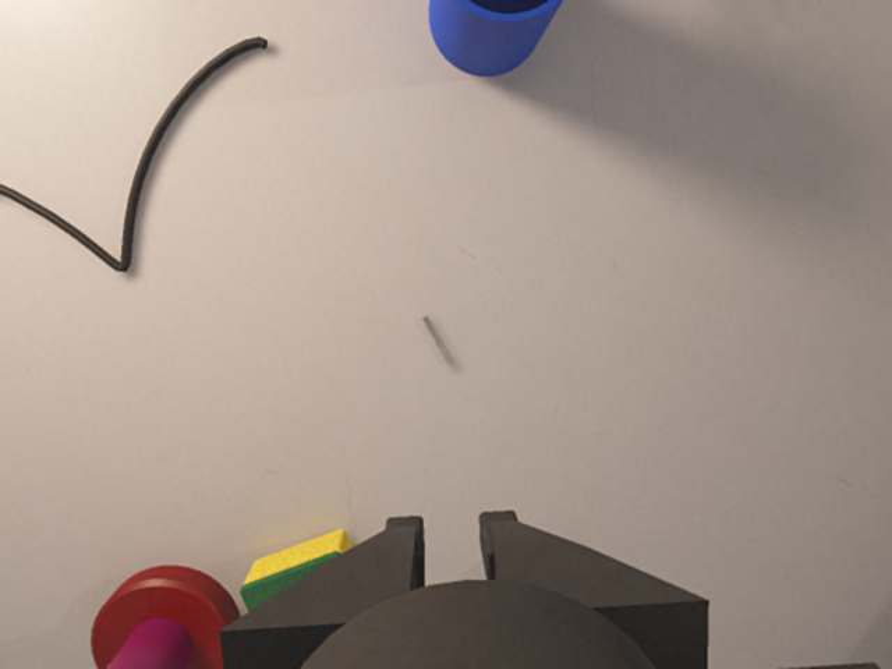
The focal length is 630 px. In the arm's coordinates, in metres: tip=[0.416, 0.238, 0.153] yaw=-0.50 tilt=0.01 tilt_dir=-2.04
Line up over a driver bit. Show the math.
Driver bit: pixel (438, 340)
Going straight down, the gripper lands at: (433, 351)
Offset right in the image ≈ 0.003 m
Offset up in the image ≈ 0.007 m
Image right, in the arm's axes = (cos(yaw), sin(yaw)) = (cos(-0.50), sin(-0.50)) = (0.878, -0.479)
Image up, in the arm's axes = (-sin(yaw), cos(yaw)) = (0.479, 0.878)
Move = offset right × image right + offset up × image up = 0.003 × (0.878, -0.479) + 0.007 × (0.479, 0.878) = (0.006, 0.005) m
Target = tip + move = (0.416, 0.238) + (0.006, 0.005) = (0.422, 0.243) m
Length of the move = √(0.006² + 0.005²) = 0.008 m
Lined up before moving (within 0.02 m)? 0.008 < 0.02, so yes
